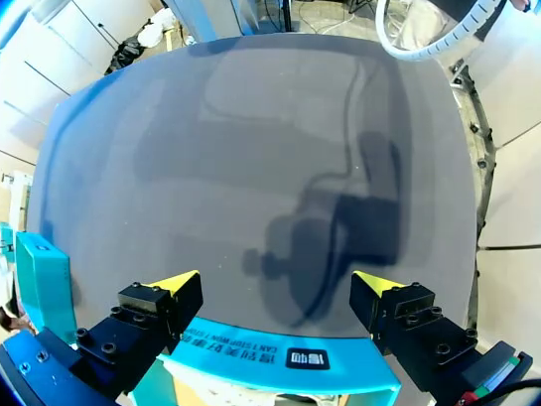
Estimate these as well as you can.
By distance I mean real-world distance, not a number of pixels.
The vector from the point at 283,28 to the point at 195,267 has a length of 164.3 cm.
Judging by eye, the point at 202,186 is 35.4 cm from the camera.
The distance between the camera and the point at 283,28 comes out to 115.8 cm.
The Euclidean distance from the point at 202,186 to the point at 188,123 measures 14.3 cm.
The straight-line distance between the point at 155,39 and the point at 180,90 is 220.7 cm.
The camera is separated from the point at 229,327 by 29.9 cm.
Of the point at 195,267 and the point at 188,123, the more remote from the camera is the point at 188,123.
